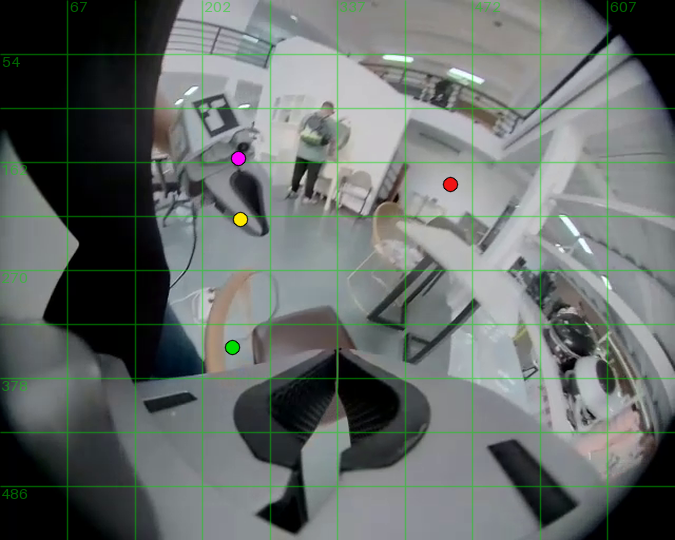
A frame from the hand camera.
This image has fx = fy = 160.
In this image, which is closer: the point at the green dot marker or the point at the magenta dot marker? point at the magenta dot marker
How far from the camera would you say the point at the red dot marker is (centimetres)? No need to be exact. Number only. 333
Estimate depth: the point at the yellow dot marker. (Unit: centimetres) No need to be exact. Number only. 17
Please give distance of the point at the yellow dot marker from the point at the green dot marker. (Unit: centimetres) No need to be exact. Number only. 88
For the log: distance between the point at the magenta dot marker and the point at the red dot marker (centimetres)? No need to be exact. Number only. 489
